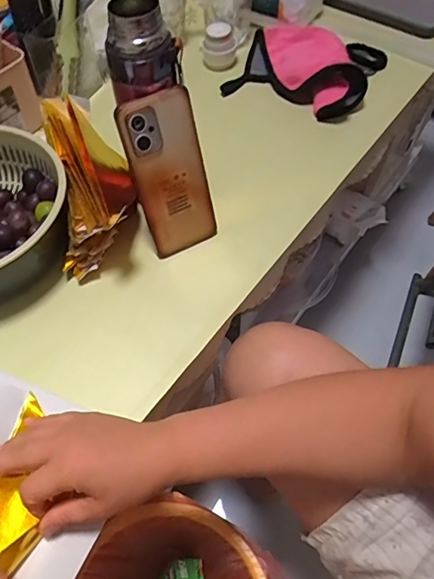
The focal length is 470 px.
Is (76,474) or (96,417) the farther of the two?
(96,417)

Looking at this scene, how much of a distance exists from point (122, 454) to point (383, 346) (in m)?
1.083

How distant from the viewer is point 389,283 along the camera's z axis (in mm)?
1246

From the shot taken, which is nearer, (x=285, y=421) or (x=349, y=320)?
(x=285, y=421)

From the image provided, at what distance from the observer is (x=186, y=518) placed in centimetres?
59.4

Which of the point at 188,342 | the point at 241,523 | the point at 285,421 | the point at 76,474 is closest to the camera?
the point at 76,474

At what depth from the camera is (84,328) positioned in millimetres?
493

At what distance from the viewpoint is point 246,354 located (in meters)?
0.473

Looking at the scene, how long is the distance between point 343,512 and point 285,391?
0.131m

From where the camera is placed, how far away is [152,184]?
48.3 cm

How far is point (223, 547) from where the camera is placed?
588mm

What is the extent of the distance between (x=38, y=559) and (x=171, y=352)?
219 mm

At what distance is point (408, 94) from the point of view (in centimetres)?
73.1

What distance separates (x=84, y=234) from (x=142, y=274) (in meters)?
0.083

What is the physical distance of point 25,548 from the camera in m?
0.362

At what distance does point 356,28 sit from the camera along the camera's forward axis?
2.626 feet

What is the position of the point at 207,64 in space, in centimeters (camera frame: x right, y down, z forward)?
(-1.5, -33.9, 73.0)

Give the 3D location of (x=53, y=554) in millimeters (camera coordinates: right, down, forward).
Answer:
(-134, 218, 369)

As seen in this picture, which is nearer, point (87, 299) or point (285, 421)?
point (285, 421)

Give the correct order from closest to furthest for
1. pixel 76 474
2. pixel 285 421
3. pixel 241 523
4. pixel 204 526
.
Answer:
pixel 76 474
pixel 285 421
pixel 204 526
pixel 241 523

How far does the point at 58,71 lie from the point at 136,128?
287mm

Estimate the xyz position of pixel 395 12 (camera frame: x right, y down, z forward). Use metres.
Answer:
(0.283, -0.438, 0.788)

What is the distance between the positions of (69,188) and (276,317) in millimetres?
492
